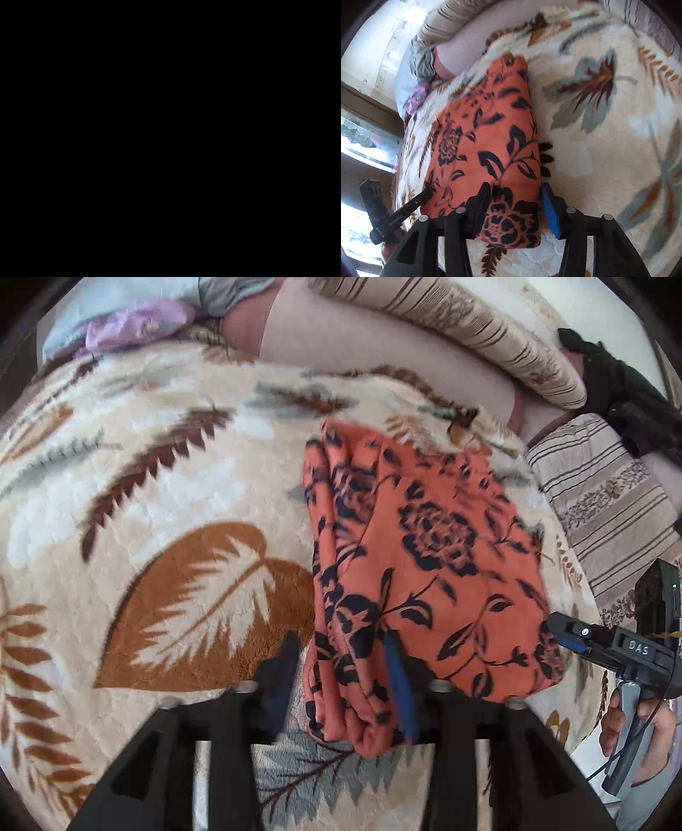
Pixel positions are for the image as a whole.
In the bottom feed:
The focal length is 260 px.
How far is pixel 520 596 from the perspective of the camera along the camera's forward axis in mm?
181

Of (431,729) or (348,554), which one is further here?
(348,554)

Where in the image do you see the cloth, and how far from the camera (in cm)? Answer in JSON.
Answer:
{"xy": [427, 554], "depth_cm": 16.5}

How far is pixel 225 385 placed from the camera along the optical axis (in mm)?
260

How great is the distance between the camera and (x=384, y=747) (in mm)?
94

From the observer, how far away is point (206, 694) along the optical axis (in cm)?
11.8

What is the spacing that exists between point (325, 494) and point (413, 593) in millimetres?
88

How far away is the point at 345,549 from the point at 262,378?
329 millimetres

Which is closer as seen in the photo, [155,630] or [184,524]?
[155,630]

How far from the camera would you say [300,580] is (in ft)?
0.57

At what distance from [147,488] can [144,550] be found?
0.06m

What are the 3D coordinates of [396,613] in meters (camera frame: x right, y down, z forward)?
(0.031, 0.023, 0.137)

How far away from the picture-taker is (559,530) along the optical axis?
42.4 cm

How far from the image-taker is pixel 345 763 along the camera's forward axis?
121 mm

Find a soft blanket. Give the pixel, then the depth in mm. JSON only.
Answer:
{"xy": [171, 469], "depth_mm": 176}

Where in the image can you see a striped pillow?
[469, 333]

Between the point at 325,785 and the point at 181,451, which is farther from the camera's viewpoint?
the point at 181,451

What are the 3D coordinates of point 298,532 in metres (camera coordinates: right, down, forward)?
(-0.031, -0.028, 0.192)

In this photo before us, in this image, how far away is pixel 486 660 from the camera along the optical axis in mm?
143
